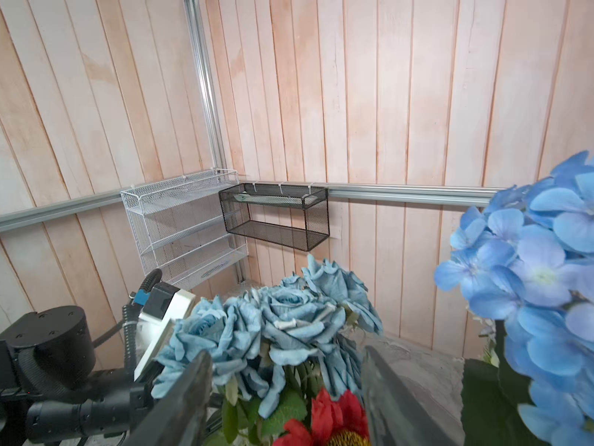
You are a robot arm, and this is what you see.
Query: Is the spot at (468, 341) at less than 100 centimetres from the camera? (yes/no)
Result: yes
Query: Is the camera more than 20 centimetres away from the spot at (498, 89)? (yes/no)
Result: yes
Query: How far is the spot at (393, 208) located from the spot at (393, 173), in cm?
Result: 8.0 centimetres
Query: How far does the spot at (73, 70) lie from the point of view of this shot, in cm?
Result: 57.5 centimetres
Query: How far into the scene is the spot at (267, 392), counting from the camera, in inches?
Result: 6.8 inches
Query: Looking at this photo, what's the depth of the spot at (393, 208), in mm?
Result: 627 millimetres
